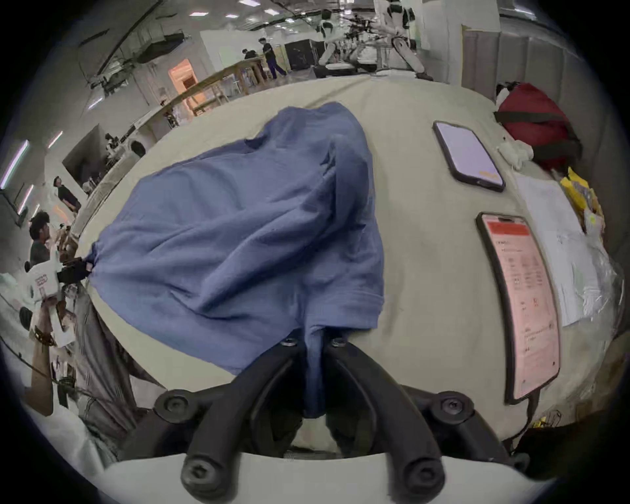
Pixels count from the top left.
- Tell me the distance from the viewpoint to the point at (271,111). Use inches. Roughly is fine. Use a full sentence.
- The point at (271,111) has a depth from the camera of 15 in.
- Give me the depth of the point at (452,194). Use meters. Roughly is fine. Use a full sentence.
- The point at (452,194) appears at a camera distance of 0.15 m.
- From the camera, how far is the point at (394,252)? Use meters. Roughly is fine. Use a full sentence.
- The distance from the camera to the point at (394,252) is 0.14 m.
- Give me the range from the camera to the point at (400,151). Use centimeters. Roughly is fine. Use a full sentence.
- The z-distance from the camera to the point at (400,151) is 20 cm.
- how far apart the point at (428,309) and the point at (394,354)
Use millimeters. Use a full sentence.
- Measured point to point, the point at (428,309) and the point at (394,354) are 39 mm apart.
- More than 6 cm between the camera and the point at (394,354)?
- Yes
